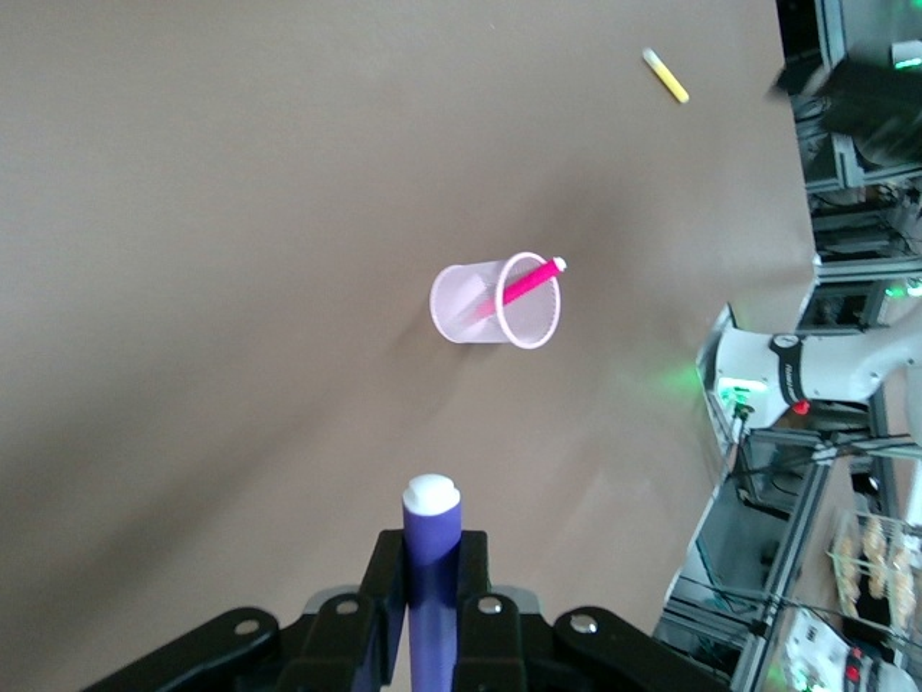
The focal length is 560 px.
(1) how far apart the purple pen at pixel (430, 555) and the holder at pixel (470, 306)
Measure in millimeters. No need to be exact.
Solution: 405
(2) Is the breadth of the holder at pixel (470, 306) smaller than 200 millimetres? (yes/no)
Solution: yes
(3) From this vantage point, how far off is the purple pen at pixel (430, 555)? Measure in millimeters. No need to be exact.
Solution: 146
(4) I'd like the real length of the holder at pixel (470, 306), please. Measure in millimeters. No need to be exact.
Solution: 132
